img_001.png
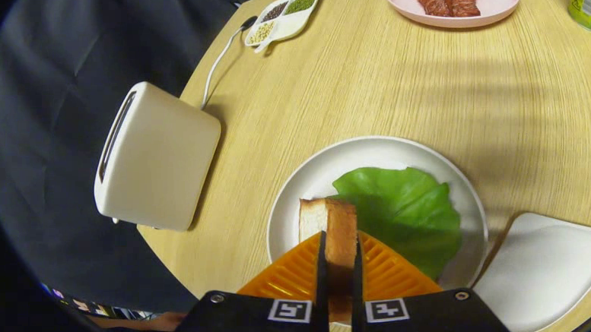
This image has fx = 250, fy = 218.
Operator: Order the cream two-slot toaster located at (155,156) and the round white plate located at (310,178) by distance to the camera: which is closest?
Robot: The round white plate.
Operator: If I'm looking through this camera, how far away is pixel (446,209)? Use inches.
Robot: 6.9in.
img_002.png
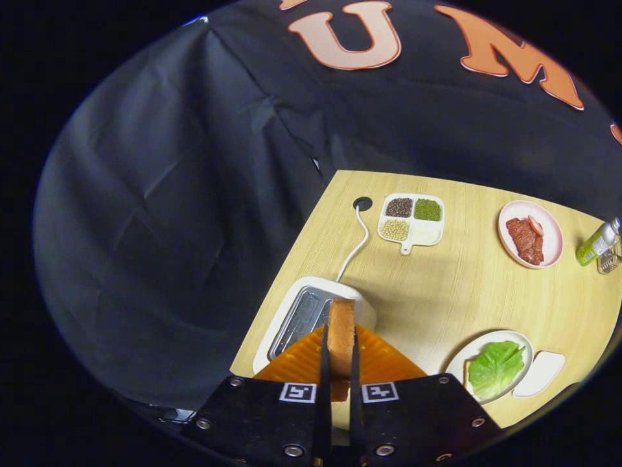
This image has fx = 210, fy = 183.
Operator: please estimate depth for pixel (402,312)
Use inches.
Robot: 14.4in.
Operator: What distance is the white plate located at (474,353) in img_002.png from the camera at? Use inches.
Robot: 9.4in.
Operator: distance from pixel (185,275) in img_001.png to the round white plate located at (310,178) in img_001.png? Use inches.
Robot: 12.9in.
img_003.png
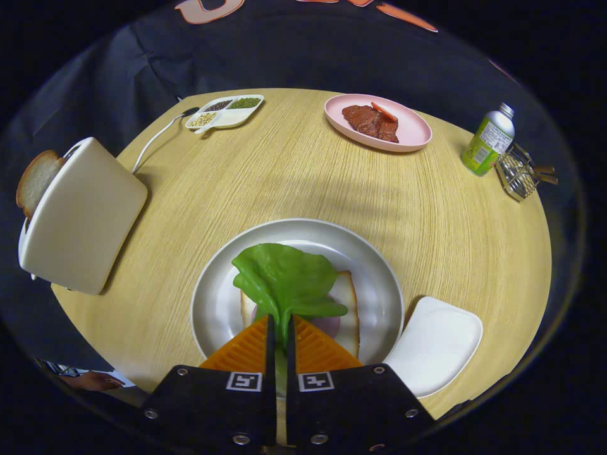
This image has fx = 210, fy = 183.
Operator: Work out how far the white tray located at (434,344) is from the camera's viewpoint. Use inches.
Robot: 6.2in.
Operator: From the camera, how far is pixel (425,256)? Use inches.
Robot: 8.5in.
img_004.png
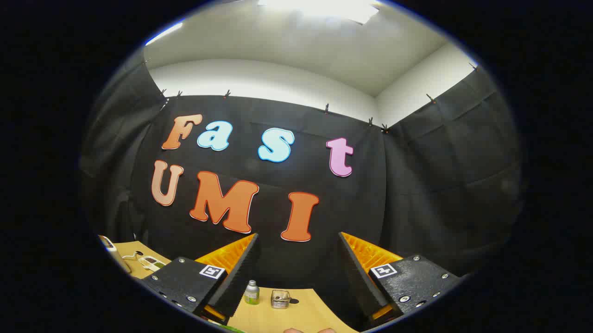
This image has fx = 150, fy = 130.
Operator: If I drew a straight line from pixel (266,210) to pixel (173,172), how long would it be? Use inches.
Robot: 25.4in.
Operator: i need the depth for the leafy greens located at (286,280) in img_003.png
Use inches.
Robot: 5.9in.
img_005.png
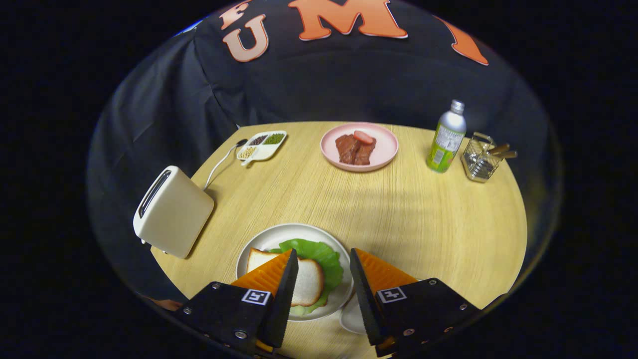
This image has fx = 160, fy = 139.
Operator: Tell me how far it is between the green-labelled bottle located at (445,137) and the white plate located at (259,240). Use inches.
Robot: 17.0in.
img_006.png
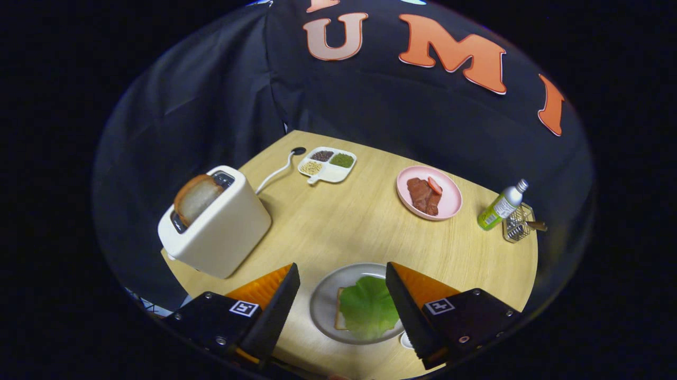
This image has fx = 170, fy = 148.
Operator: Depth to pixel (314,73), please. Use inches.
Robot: 23.4in.
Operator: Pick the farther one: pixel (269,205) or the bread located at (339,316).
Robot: Pixel (269,205).
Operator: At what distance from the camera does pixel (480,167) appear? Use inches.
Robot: 19.4in.
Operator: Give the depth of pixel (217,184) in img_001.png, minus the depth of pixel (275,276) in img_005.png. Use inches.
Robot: 11.1in.
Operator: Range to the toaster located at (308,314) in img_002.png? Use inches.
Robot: 11.6in.
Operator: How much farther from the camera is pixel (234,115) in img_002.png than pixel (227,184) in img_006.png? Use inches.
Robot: 15.8in.
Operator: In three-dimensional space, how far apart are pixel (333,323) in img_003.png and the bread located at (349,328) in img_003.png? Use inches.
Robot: 0.8in.
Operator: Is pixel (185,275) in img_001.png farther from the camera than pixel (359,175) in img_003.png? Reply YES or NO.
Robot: YES.
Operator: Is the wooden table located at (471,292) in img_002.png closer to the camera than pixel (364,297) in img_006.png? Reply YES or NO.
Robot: NO.
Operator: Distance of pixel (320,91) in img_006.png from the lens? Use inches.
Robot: 26.6in.
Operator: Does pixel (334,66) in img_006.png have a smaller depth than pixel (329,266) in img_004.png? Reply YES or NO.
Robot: YES.
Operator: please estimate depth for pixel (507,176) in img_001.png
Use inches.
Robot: 6.2in.
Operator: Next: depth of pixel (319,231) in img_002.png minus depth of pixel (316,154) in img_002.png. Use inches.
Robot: -12.5in.
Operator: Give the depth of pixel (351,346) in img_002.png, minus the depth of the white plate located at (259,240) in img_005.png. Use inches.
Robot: -6.7in.
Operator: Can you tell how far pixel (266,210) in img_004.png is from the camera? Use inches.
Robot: 28.3in.
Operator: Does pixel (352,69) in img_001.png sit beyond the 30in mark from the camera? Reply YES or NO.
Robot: NO.
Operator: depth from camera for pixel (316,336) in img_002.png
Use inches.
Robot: 4.7in.
